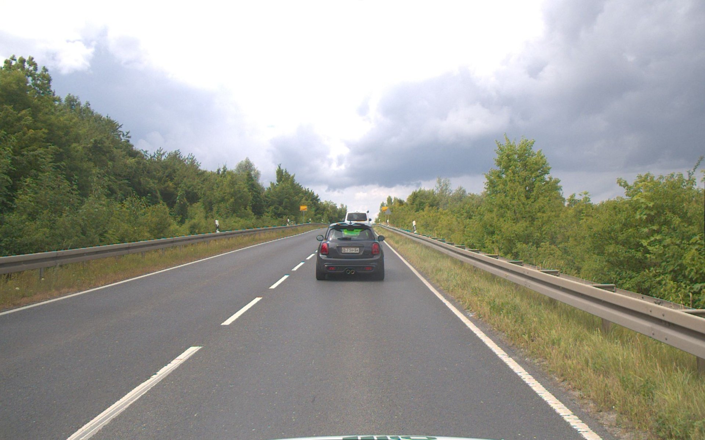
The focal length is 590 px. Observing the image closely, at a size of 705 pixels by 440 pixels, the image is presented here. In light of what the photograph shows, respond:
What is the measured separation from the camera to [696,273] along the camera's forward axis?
864cm

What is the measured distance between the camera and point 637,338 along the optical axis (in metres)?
5.73

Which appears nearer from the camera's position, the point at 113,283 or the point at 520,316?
the point at 520,316

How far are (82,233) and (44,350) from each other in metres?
12.3

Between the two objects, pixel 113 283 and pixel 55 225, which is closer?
pixel 113 283

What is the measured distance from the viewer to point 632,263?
10806mm

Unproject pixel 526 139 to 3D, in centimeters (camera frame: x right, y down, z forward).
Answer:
(621, -271, 2188)

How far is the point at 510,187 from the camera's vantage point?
18412 millimetres

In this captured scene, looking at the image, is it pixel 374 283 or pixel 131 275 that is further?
pixel 131 275

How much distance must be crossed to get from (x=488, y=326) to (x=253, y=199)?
51597 millimetres

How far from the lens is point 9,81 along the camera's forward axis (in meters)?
30.4

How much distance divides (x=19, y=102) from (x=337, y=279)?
77.9 feet

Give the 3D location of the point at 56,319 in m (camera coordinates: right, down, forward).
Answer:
(-4.60, 1.50, 9.03)

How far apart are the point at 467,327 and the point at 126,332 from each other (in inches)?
185

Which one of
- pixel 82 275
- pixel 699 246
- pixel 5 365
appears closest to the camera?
pixel 5 365

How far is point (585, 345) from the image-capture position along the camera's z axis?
631cm

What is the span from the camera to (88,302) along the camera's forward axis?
1088 cm

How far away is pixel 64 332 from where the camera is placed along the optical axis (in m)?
7.95

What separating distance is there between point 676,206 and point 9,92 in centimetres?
3105

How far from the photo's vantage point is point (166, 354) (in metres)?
6.67

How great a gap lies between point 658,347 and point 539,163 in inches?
639

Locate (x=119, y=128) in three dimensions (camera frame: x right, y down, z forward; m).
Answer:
(-26.48, -9.27, 65.88)

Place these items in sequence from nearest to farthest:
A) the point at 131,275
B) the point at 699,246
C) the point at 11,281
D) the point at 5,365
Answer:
the point at 5,365
the point at 699,246
the point at 11,281
the point at 131,275
